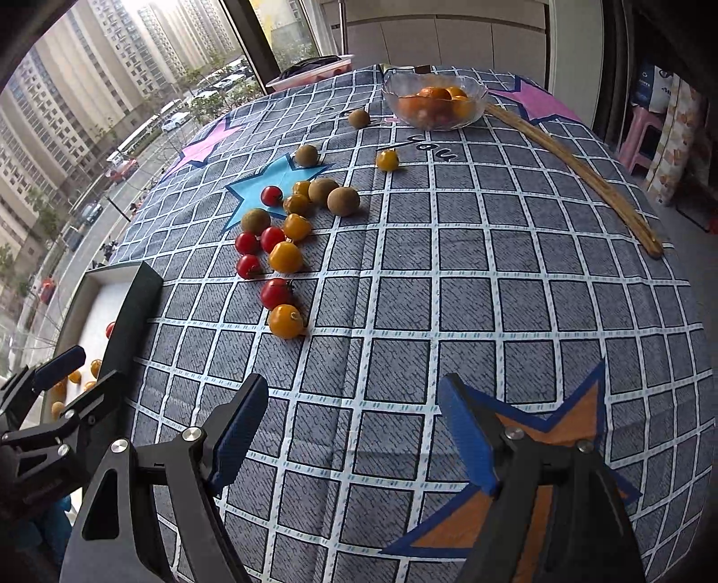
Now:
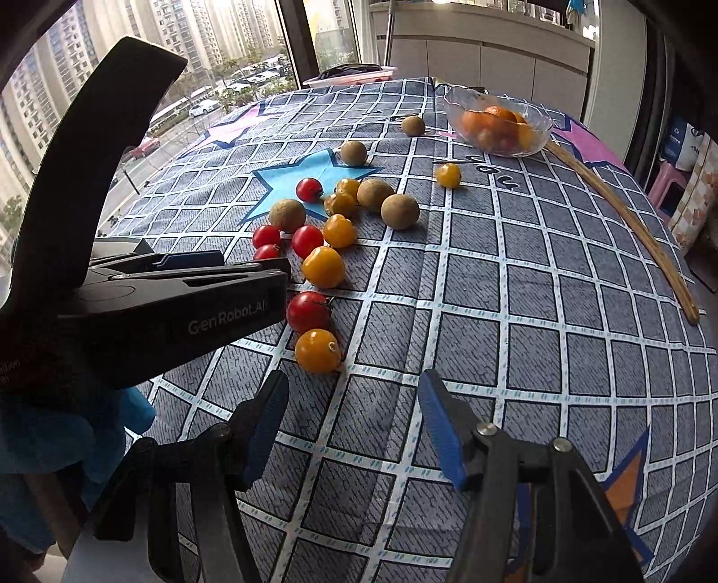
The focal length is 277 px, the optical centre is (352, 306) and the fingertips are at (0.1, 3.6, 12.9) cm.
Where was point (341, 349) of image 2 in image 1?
[303, 318]
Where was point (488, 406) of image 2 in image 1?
[423, 347]
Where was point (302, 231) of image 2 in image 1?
[266, 232]
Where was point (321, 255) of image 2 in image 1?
[281, 249]
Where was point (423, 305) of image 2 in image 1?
[365, 274]
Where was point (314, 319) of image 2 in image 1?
[281, 298]
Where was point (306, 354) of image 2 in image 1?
[276, 325]
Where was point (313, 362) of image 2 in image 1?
[283, 330]
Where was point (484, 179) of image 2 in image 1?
[423, 156]
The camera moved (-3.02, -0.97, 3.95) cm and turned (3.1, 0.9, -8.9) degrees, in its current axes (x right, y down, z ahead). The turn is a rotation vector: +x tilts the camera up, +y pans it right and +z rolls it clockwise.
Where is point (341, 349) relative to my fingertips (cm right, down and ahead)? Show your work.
In image 1: (303, 318)
Lens distortion: small
With the camera's turn undone = (303, 318) rotated by (-3.1, -0.9, 8.9) degrees = (296, 325)
Disparity in x = 296 - 341 = -45 px
Pixels from centre = 296 - 352 = -56 px
Depth = (focal length × move right - pixels from centre × move ahead) / disparity = (277 × (-3.02) - (-56) × 3.95) / (-45) = (-836.54 - (-221.2)) / (-45) = -615.34 / (-45) = 13.7 cm
Right of the camera = (x - centre x) × depth / focal length = (341 - 352) × 13.7 / 277 = -0.5 cm
Down from the camera = (y - centre y) × depth / focal length = (349 - 306) × 13.7 / 277 = 2.1 cm
Offset = (right, down, depth) - fingertips = (-0.5, 2.1, 13.7) - (0.1, 3.6, 12.9) = (-0.6, -1.5, 0.8) cm
Between the fingers? maybe
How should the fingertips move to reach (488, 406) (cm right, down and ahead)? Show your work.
In image 1: (423, 347)
Lens distortion: too large to triangulate
Depth by eye ≈ 11.2 cm
Right of the camera ≈ 6.3 cm
Down from the camera ≈ 4.7 cm
Offset = (right, down, depth) - fingertips = (6.3, 4.7, 11.2) - (0.1, 3.6, 12.9) = (6.2, 1.1, -1.7) cm
Between the fingers? no
